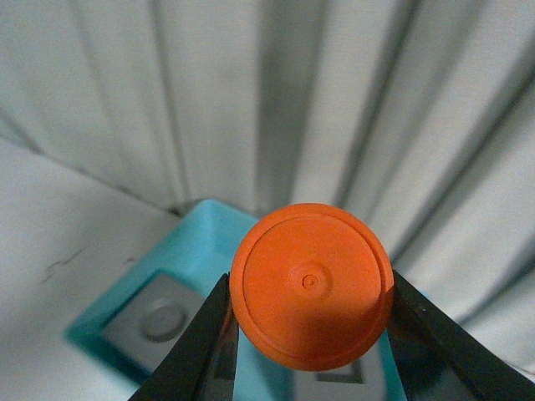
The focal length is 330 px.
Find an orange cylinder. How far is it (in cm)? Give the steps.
Location: (311, 267)
Endpoints: (311, 204), (311, 371)
Apparent size = 371 - 204 = 167 px
Actual size: about 4.3 cm
Depth = focal length * actual size / apparent size = 330 * 4.3 / 167 = 8.5 cm
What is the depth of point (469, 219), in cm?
31.9
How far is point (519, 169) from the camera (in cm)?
26.7
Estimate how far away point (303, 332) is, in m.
0.085
